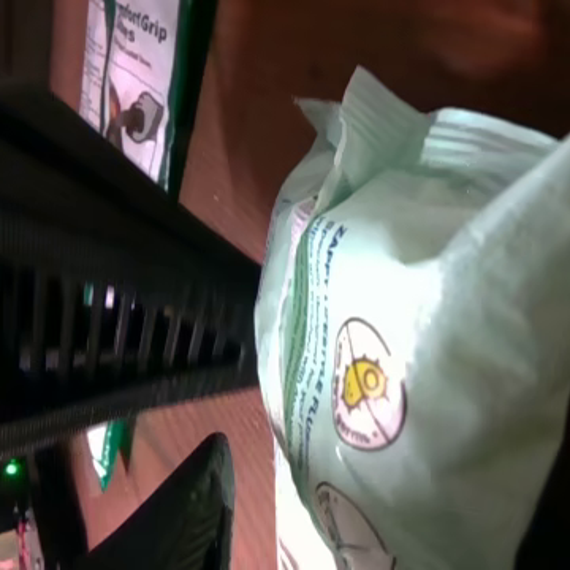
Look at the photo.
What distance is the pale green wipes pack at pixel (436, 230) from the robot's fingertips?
5.1 cm

